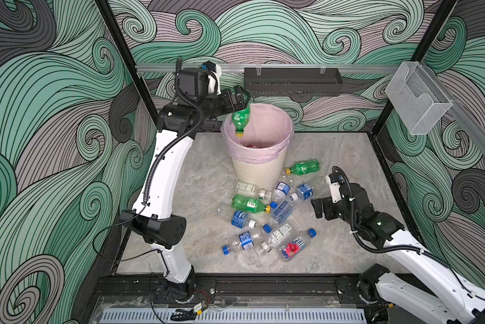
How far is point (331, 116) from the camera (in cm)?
120.9
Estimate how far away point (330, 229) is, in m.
0.89
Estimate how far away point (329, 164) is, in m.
1.10
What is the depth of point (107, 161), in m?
0.83
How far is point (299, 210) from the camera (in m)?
0.95
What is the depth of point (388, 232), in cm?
53.3
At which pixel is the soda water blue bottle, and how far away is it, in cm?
(282, 211), 88.1 cm
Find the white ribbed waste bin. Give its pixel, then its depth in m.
(265, 174), 0.912 m
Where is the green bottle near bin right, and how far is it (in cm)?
(311, 166), 102.7 cm
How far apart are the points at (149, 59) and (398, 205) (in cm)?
125.0
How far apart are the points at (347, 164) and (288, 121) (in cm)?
43.2
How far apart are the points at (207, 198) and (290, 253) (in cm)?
42.0
